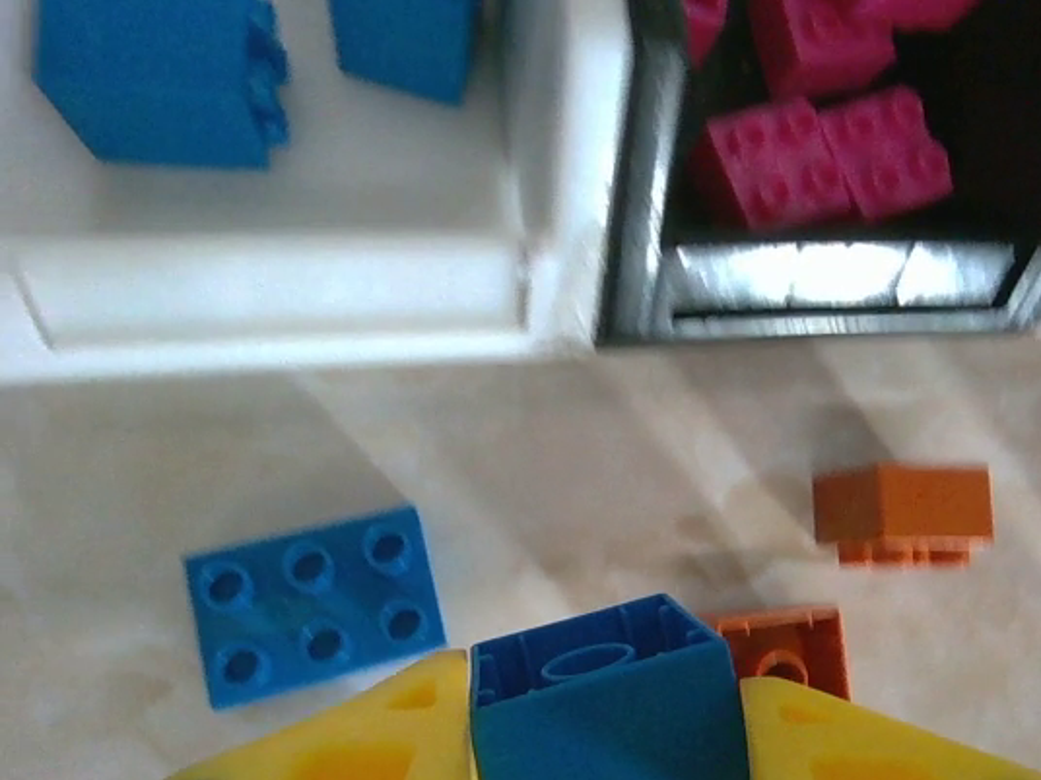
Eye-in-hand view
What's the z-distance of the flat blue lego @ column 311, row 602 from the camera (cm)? 15.7
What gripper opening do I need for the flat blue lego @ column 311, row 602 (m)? 0.030
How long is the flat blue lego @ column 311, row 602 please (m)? 0.047
